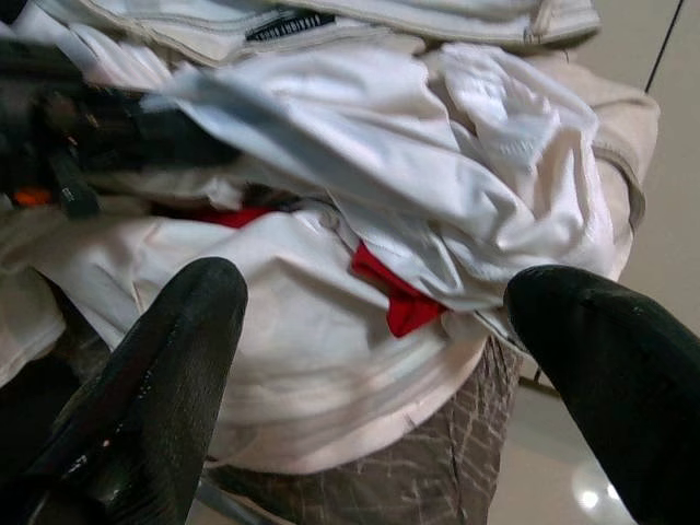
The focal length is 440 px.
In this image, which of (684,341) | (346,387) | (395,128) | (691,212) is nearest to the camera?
(684,341)

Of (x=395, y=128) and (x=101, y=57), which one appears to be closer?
(x=395, y=128)

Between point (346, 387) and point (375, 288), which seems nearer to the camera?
point (375, 288)

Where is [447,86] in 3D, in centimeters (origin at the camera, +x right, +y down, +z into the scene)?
(5.3, -8.9, 23.1)

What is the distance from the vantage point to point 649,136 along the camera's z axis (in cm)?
26.7

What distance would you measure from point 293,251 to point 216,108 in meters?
0.078

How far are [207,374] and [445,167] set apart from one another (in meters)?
0.135

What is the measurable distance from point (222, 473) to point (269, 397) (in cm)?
16.5

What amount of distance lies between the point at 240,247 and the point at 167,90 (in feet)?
0.269

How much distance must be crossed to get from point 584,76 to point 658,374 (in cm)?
27.1

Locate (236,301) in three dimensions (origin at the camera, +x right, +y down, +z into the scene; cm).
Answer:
(-2.5, 1.0, 10.0)

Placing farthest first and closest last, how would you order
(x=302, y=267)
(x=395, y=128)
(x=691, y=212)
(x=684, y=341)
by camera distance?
(x=691, y=212) → (x=302, y=267) → (x=395, y=128) → (x=684, y=341)

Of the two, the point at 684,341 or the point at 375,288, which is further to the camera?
the point at 375,288

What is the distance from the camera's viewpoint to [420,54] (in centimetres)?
26.8

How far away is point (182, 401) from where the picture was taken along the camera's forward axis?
0.225 ft

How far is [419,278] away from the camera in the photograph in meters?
0.218

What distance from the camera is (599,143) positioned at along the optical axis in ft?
0.803

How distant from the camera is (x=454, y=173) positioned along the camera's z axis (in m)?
0.182

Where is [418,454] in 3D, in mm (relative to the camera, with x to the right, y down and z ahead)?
(60, 166, 369)

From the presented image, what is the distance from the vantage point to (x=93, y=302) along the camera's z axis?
29.5 cm

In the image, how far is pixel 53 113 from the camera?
163 millimetres

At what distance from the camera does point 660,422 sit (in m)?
0.063

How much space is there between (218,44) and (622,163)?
252 mm
